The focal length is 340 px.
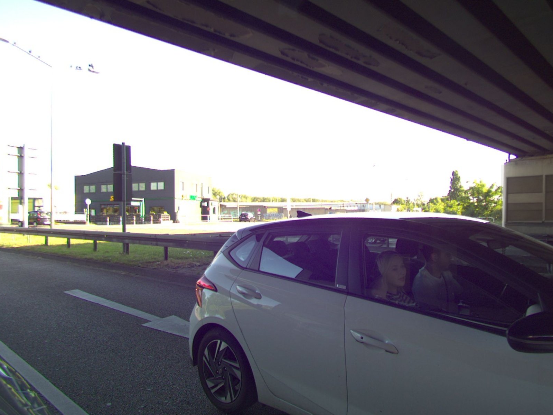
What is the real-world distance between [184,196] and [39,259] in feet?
128

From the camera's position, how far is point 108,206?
56.7m

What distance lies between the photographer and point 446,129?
15.1 meters

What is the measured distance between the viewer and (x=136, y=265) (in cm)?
863

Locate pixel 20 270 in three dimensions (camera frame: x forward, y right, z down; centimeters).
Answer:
(930, -676, 161)

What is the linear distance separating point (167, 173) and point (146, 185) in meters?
3.90

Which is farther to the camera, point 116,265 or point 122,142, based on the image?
point 122,142

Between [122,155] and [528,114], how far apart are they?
582 inches

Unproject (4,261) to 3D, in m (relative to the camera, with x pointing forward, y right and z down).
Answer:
(11.14, -8.59, 1.68)

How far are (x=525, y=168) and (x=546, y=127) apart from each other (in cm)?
666

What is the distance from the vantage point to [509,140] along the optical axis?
57.5 feet

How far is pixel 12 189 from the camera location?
2111cm

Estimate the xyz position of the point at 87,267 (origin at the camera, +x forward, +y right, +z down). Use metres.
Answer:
(9.42, -5.09, 1.57)

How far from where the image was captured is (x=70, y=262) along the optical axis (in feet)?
34.4

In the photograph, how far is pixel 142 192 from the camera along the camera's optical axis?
49932 millimetres

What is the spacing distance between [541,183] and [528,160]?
5.11ft

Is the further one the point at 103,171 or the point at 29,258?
the point at 103,171

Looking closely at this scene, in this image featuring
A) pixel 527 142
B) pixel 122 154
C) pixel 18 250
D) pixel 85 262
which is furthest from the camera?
pixel 527 142

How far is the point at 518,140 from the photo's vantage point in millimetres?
17311

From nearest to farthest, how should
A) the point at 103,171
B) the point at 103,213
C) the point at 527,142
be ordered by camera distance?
the point at 527,142 → the point at 103,171 → the point at 103,213

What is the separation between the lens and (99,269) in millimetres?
9098

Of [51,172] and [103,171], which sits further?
[103,171]

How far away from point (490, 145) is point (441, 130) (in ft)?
18.5
